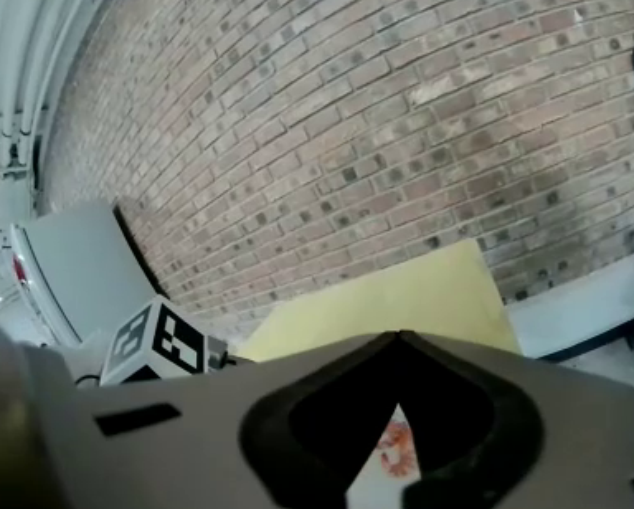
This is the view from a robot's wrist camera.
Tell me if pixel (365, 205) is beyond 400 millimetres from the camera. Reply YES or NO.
YES.
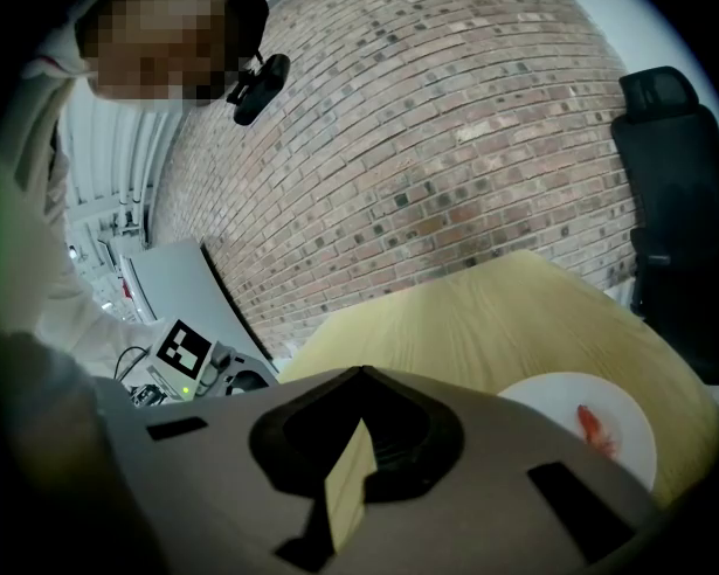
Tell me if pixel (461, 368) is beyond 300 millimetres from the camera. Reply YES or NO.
NO.
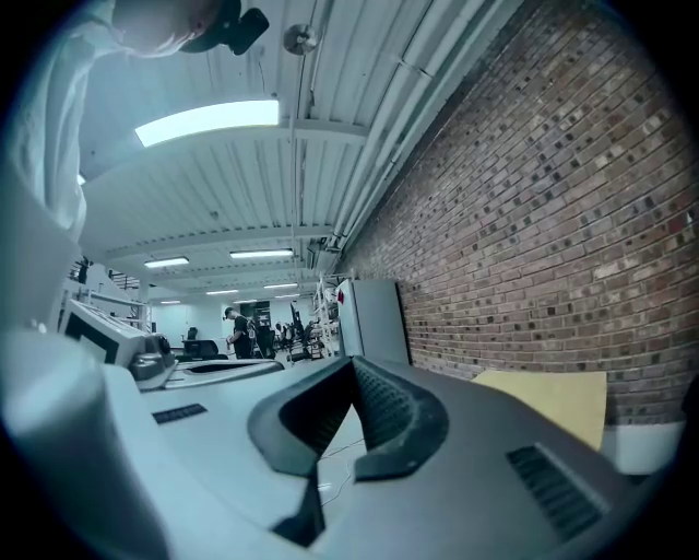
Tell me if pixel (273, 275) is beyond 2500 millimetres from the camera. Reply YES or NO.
YES.
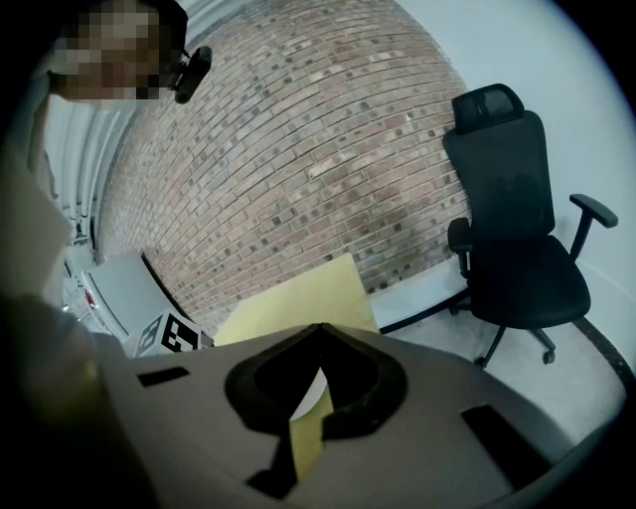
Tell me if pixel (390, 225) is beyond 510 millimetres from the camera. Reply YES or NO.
YES.
